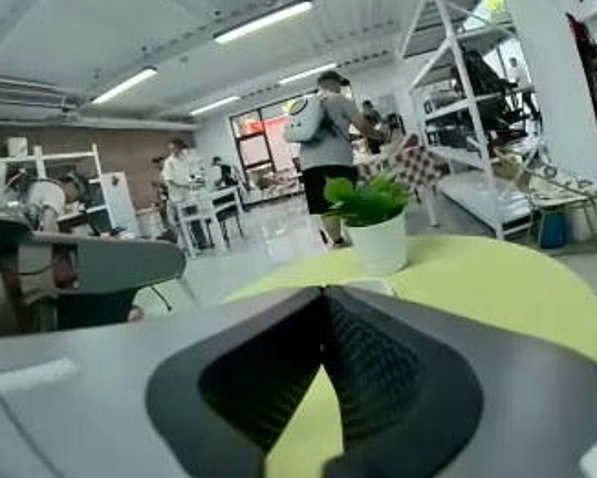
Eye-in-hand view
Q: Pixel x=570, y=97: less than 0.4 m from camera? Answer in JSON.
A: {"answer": false}
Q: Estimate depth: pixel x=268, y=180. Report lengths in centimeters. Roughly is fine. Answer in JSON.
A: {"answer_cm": 436}
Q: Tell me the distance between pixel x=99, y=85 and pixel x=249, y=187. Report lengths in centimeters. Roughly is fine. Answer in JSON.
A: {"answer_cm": 285}
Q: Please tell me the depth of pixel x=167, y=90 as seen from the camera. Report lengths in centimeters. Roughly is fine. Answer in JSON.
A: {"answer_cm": 422}
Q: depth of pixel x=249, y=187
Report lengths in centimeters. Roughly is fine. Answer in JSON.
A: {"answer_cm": 439}
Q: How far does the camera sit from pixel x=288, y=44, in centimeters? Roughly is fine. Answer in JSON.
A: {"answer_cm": 358}
